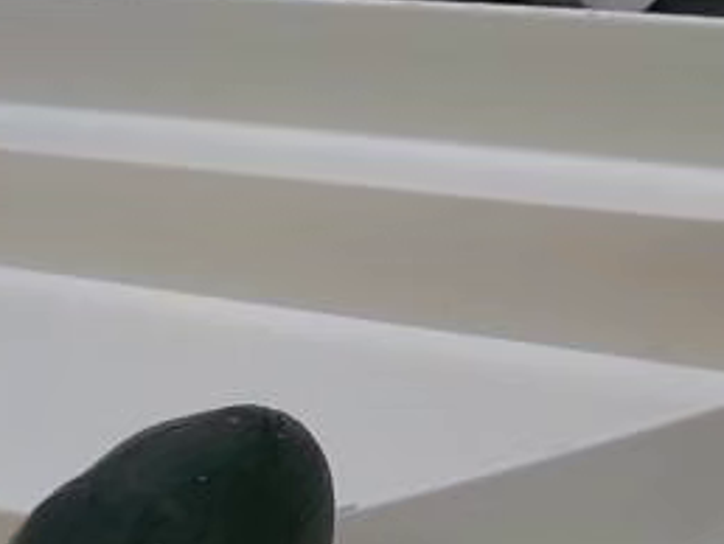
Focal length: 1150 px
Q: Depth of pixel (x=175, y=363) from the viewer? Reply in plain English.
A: It's about 20.5 cm away.
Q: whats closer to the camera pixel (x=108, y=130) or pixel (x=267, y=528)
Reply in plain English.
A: Pretty sure it's pixel (x=267, y=528).
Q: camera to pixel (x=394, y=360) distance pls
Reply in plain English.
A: The camera is 19.2 cm from pixel (x=394, y=360).
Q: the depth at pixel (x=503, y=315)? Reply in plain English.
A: Depth: 18.7 cm.
